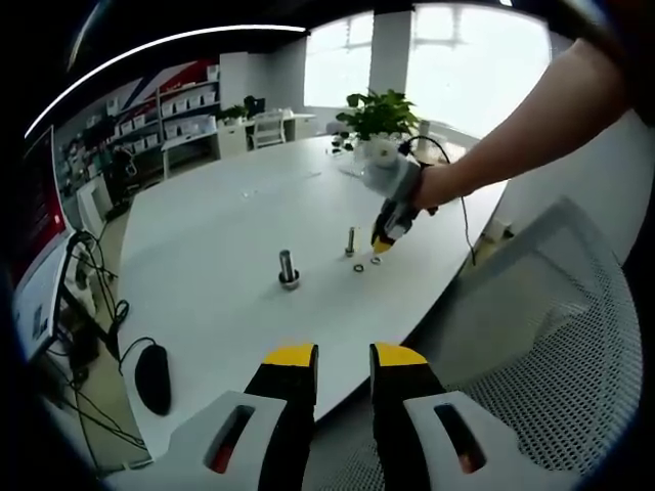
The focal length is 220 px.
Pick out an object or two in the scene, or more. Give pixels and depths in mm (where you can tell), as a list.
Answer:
- black mouse (154, 376)
- thin stud (350, 241): 418 mm
- monitor (41, 266)
- white mesh chair (573, 338)
- potted plant (381, 118): 901 mm

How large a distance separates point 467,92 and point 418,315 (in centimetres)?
283.0

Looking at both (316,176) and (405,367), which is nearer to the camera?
(405,367)

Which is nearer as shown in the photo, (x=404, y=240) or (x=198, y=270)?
(x=198, y=270)

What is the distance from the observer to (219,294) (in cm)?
33.3

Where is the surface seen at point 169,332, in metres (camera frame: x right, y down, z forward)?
(-0.284, 0.141, 0.255)

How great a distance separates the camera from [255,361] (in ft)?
0.817

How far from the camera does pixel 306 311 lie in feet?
1.053

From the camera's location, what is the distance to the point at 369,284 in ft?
1.208

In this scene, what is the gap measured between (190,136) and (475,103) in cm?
381.7

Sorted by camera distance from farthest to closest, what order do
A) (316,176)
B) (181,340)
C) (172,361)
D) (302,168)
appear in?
1. (302,168)
2. (316,176)
3. (181,340)
4. (172,361)

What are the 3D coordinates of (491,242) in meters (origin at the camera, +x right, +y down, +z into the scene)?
(1.644, -0.056, 1.943)

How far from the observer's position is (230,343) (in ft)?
0.871

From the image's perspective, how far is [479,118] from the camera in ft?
6.035

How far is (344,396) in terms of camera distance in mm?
222

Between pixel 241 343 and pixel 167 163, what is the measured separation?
3554 mm

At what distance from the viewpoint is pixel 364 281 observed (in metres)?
0.374

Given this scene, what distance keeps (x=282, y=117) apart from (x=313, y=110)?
1318 millimetres
